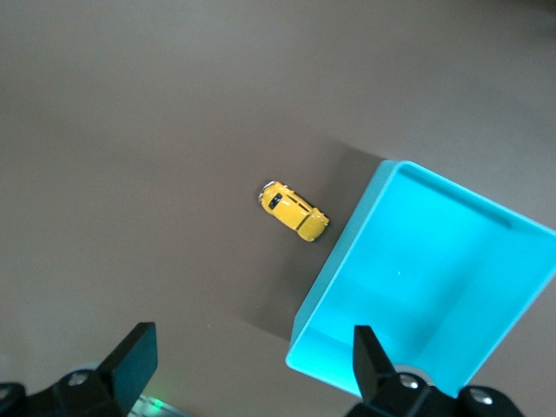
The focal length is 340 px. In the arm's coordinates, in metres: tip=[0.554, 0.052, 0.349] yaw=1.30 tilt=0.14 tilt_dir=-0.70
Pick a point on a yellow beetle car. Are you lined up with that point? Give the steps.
Yellow beetle car: pixel (279, 200)
Spot straight below the gripper: (283, 197)
Offset right in the picture ~ -0.005 m
Offset up in the picture ~ -0.004 m
Picture right, in the arm's axes = (cos(yaw), sin(yaw)) = (cos(1.30), sin(1.30)) = (0.267, 0.964)
Picture up, in the arm's axes = (-sin(yaw), cos(yaw)) = (-0.964, 0.267)
Move = offset right * picture right + offset up * picture up = -0.005 * (0.267, 0.964) + (-0.004) * (-0.964, 0.267) = (0.003, -0.006) m
Goal = tip + move = (0.554, 0.052) + (0.003, -0.006) = (0.557, 0.046) m
Distance to move = sqrt(0.003**2 + (-0.006)**2) = 0.007 m
Lined up (within 0.02 m)? 0.007 < 0.02, so yes
